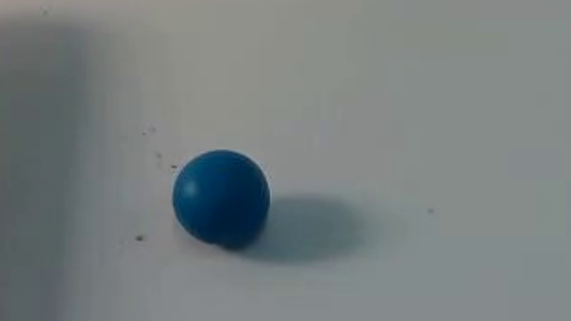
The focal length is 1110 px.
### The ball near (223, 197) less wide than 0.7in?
no

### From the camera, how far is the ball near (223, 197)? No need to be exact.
18in

